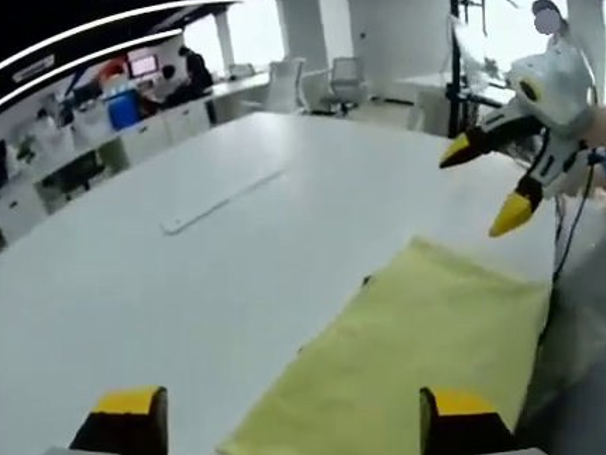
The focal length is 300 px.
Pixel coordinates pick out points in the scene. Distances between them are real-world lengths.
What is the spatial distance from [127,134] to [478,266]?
2.394 metres

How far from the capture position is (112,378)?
262mm

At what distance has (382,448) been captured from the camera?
18.5cm

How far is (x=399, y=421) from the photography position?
0.665ft

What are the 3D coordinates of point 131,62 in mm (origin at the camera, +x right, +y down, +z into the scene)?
(-2824, -2921, 3909)

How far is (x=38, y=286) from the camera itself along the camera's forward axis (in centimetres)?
42.5

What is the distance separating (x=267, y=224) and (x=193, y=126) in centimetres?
224.8

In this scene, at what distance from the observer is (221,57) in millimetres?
5697

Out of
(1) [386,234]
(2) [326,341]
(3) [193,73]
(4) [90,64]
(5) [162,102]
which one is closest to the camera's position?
(2) [326,341]

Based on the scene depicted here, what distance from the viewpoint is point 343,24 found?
3.801 meters

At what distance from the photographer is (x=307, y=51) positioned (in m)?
3.972

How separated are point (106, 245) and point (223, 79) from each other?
460.8cm

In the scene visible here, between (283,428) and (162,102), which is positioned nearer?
(283,428)

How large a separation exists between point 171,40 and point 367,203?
769.8cm

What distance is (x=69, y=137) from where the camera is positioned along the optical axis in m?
1.647

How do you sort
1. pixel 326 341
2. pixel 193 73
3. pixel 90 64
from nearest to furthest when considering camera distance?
pixel 326 341, pixel 193 73, pixel 90 64

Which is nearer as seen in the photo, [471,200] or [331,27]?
[471,200]

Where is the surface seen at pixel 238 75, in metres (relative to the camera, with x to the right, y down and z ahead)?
(-0.948, -2.374, 4.118)

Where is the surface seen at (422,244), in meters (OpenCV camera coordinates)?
(0.169, 0.021, 0.402)

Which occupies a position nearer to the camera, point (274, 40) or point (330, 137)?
point (330, 137)

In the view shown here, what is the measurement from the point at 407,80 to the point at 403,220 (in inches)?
85.23

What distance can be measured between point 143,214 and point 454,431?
26.27 inches

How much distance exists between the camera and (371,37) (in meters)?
4.219
